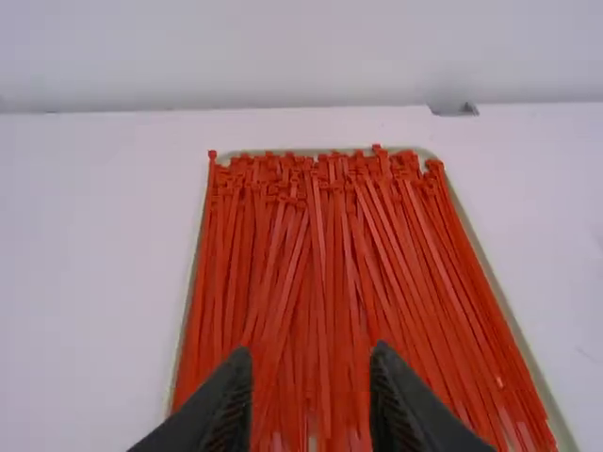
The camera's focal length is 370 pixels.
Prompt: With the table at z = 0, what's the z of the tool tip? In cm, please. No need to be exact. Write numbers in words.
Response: seventeen centimetres

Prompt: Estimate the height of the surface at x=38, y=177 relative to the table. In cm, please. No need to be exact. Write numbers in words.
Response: zero centimetres

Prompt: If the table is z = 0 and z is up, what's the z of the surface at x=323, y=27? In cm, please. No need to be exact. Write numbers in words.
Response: ten centimetres

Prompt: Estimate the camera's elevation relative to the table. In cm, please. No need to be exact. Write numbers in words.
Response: twenty-seven centimetres

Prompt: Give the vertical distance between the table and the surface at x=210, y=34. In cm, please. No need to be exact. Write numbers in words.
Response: nine centimetres

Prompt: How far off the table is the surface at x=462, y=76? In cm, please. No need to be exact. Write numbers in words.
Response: three centimetres

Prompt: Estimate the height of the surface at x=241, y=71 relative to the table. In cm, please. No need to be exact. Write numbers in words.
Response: four centimetres

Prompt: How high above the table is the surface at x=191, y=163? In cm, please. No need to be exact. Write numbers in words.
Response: zero centimetres

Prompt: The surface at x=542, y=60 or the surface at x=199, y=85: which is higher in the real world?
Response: the surface at x=542, y=60

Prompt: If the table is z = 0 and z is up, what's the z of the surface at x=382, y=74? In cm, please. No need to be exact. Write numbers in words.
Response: four centimetres

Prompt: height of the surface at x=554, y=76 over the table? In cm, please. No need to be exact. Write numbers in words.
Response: three centimetres

